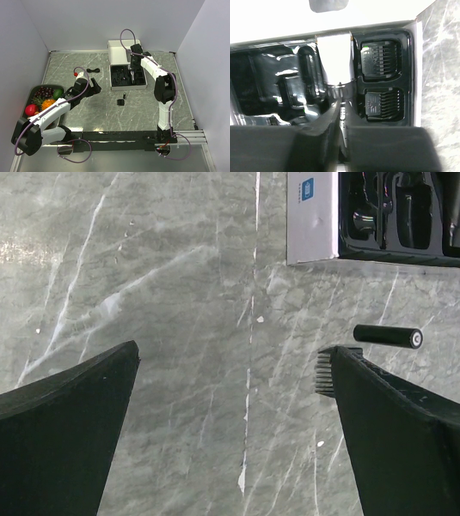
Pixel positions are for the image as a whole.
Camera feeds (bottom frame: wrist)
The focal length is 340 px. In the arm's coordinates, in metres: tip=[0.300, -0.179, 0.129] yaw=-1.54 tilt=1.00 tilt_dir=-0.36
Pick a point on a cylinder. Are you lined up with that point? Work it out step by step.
Cylinder: pixel (388, 335)
Spot straight below the gripper: (160, 335)
Offset right in the image ≈ 0.198 m
Offset up in the image ≈ -0.001 m
Image right, in the arm's axes = (cos(yaw), sin(yaw)) = (cos(-1.54), sin(-1.54)) = (0.031, -1.000)
Image up, in the arm's axes = (-sin(yaw), cos(yaw)) = (1.000, 0.031)
Move = offset right * image right + offset up * image up = 0.198 * (0.031, -1.000) + (-0.001) * (1.000, 0.031) = (0.005, -0.198) m
Target = tip + move = (0.300, -0.179) + (0.005, -0.198) = (0.305, -0.377) m
Distance to move = sqrt(0.005^2 + (-0.198)^2) = 0.198 m
Lined up (within 0.02 m)? 0.198 >= 0.02, so no
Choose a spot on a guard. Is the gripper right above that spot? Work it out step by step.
Guard: pixel (323, 370)
Spot straight below the gripper: (160, 335)
Offset right in the image ≈ 0.158 m
Offset up in the image ≈ -0.036 m
Image right, in the arm's axes = (cos(yaw), sin(yaw)) = (cos(-1.54), sin(-1.54)) = (0.031, -1.000)
Image up, in the arm's axes = (-sin(yaw), cos(yaw)) = (1.000, 0.031)
Move = offset right * image right + offset up * image up = 0.158 * (0.031, -1.000) + (-0.036) * (1.000, 0.031) = (-0.031, -0.159) m
Target = tip + move = (0.300, -0.179) + (-0.031, -0.159) = (0.269, -0.338) m
Distance to move = sqrt((-0.031)^2 + (-0.159)^2) = 0.162 m
Lined up (within 0.02 m)? 0.162 >= 0.02, so no
